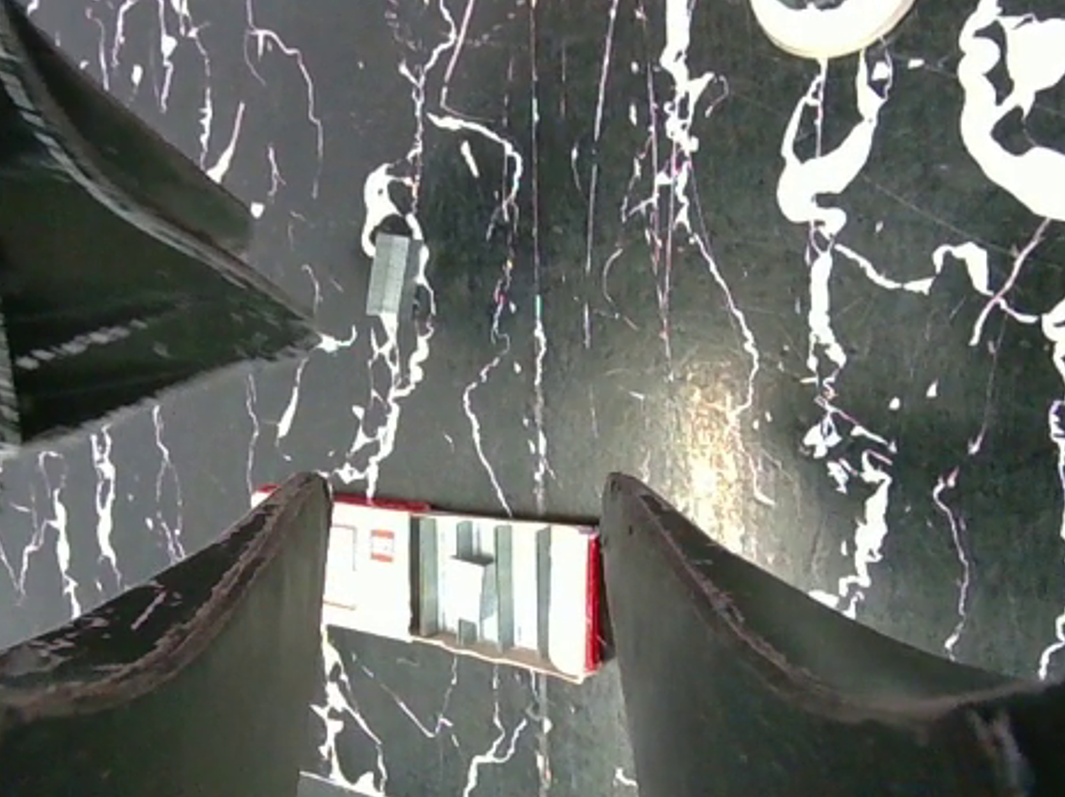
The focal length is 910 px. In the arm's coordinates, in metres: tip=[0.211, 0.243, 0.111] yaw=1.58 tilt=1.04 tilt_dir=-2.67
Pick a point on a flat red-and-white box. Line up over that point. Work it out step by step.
Flat red-and-white box: at (459, 581)
Where the gripper would land: (708, 467)
Offset right in the picture: about -0.072 m
Offset up in the picture: about -0.035 m
Picture right, in the arm's axes = (cos(yaw), sin(yaw)) = (cos(1.58), sin(1.58)) = (-0.009, 1.000)
Picture up, in the arm's axes = (-sin(yaw), cos(yaw)) = (-1.000, -0.009)
Move = offset right * picture right + offset up * picture up = -0.072 * (-0.009, 1.000) + (-0.035) * (-1.000, -0.009) = (0.036, -0.072) m
Goal = tip + move = (0.211, 0.243) + (0.036, -0.072) = (0.247, 0.171) m
Distance to move = sqrt(0.036^2 + (-0.072)^2) = 0.080 m
Lined up before moving (within 0.02 m)? 0.080 >= 0.02, so no
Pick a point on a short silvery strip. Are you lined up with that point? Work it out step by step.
Short silvery strip: at (395, 270)
Where the gripper would land: (708, 467)
Offset right in the picture: about -0.099 m
Offset up in the picture: about 0.058 m
Picture right, in the arm's axes = (cos(yaw), sin(yaw)) = (cos(1.58), sin(1.58)) = (-0.009, 1.000)
Picture up, in the arm's axes = (-sin(yaw), cos(yaw)) = (-1.000, -0.009)
Move = offset right * picture right + offset up * picture up = -0.099 * (-0.009, 1.000) + 0.058 * (-1.000, -0.009) = (-0.057, -0.100) m
Goal = tip + move = (0.211, 0.243) + (-0.057, -0.100) = (0.154, 0.143) m
Distance to move = sqrt((-0.057)^2 + (-0.100)^2) = 0.115 m
Lined up (within 0.02 m)? 0.115 >= 0.02, so no
